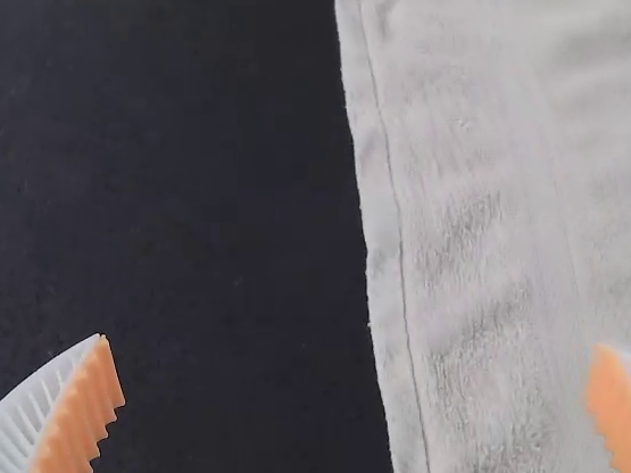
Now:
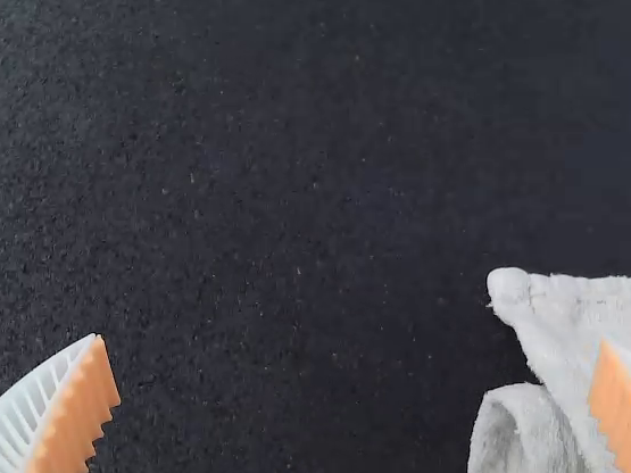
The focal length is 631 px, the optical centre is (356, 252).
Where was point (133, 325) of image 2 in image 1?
[123, 340]
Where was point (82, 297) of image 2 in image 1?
[84, 321]
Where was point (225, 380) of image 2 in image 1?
[194, 378]
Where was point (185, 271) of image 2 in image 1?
[160, 294]
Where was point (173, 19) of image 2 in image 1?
[141, 81]
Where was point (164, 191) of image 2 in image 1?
[141, 231]
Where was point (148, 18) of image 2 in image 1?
[121, 83]
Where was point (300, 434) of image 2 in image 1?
[253, 418]
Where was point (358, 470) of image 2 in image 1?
[300, 445]
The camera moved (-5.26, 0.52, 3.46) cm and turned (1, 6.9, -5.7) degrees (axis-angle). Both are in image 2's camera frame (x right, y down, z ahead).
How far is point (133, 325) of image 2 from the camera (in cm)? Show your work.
Same point in image 1: (123, 340)
Lens distortion: too large to triangulate
Depth ≈ 18.0 cm
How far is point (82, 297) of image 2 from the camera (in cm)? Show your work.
Same point in image 1: (84, 321)
Lens distortion: too large to triangulate
Depth ≈ 18.1 cm
